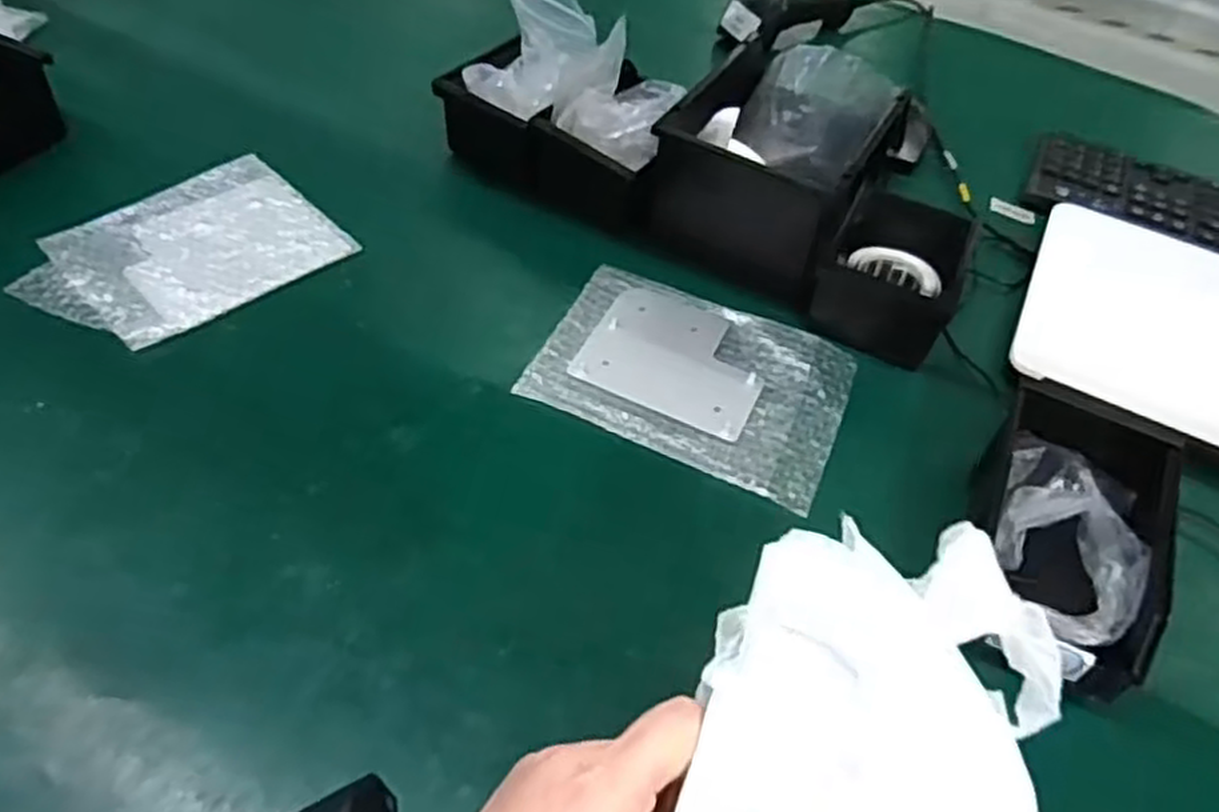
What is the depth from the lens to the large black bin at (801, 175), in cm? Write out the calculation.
Opposite edges: (835, 47), (698, 262)
True span across the view ≈ 21.5 cm
Span in the image = √((835 − 698)² + (262 − 47)²) = 255 px
Focal length ≈ 880 px
Distance from the camera = focal length × true span / span in the image = 880 × 21.5 / 255 = 74.2 cm
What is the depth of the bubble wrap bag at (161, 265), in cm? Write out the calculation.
Opposite edges: (5, 290), (360, 248)
True span across the view ≈ 27.9 cm
Span in the image = √((360 − 5)² + (290 − 248)²) = 357 px
Distance from the camera = focal length × true span / span in the image = 880 × 27.9 / 357 = 68.8 cm
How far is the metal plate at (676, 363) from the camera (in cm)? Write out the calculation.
Opposite edges: (593, 327), (758, 398)
True span across the view ≈ 13.6 cm
Span in the image = √((758 − 593)² + (398 − 327)²) = 180 px
Distance from the camera = focal length × true span / span in the image = 880 × 13.6 / 180 = 66.5 cm
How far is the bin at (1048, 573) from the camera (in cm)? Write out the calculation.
Opposite edges: (1074, 392), (1074, 694)
True span across the view ≈ 19.1 cm
Span in the image = 694 − 392 = 302 px
Distance from the camera = focal length × true span / span in the image = 880 × 19.1 / 302 = 55.7 cm
